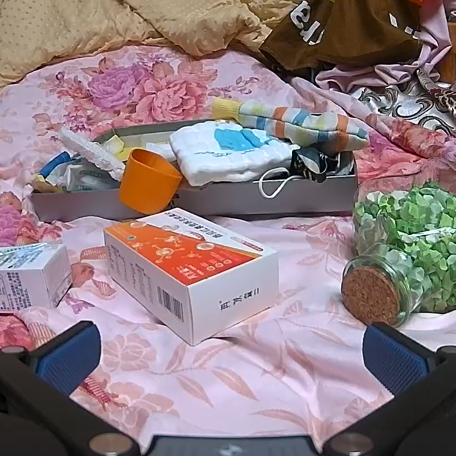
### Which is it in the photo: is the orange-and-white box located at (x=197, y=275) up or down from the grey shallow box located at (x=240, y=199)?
Down

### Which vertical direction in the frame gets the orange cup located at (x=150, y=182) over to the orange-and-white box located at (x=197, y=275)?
Down

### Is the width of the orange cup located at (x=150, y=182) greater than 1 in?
Yes

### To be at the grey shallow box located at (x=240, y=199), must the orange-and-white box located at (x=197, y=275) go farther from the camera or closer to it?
Farther

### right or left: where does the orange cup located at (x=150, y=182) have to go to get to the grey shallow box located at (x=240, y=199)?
Right

